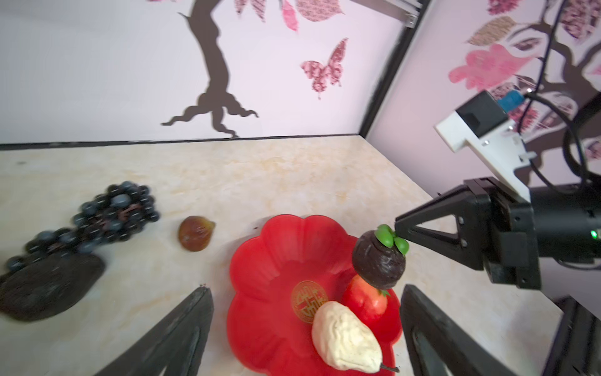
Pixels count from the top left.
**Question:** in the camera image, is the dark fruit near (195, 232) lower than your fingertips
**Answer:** no

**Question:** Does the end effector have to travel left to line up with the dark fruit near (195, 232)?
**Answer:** yes

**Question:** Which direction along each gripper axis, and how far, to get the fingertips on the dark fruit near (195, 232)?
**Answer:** left: 0.163 m, down: 0.122 m, forward: 0.188 m

